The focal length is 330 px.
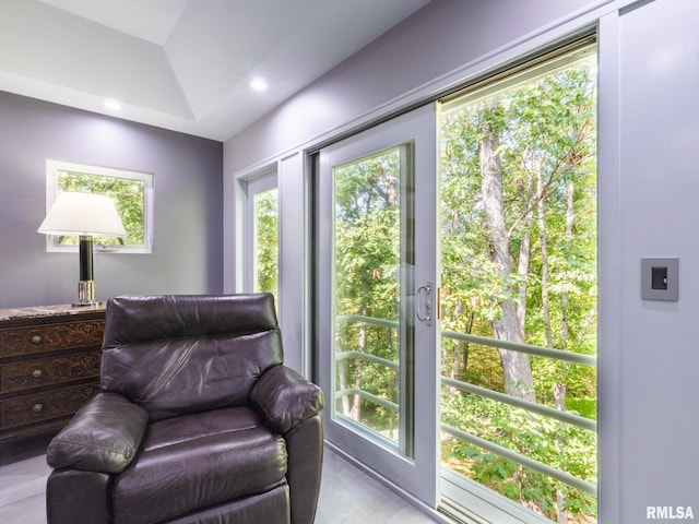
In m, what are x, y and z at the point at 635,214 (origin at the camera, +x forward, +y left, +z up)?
(1.06, -0.91, 0.15)

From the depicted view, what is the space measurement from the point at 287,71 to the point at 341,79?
15.7 inches

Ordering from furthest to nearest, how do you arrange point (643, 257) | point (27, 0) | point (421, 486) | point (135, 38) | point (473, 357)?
point (473, 357) > point (135, 38) > point (27, 0) > point (421, 486) > point (643, 257)

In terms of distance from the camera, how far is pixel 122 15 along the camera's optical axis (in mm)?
2273

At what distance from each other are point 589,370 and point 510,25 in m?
2.45

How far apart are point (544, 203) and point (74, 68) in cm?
361

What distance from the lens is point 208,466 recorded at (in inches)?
48.6

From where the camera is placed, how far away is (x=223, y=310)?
6.38 feet

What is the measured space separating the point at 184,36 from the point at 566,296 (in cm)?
341

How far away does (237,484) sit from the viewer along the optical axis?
127 centimetres

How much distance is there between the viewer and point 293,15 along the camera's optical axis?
179 centimetres

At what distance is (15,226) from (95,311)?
0.97 meters

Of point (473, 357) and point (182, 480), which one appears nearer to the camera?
point (182, 480)

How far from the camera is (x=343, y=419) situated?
2.22 m

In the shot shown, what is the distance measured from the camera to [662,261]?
101 centimetres

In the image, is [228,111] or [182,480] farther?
[228,111]

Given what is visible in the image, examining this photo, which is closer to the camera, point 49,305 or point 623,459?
point 623,459

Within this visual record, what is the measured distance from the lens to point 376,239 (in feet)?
6.73

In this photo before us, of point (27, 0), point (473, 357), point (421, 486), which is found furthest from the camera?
point (473, 357)

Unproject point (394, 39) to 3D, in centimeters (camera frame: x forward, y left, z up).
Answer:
(179, -24, 120)

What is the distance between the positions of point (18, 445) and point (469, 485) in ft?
9.58

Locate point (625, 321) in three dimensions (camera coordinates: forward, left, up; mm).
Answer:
(1078, -893, -193)

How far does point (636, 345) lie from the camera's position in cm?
106
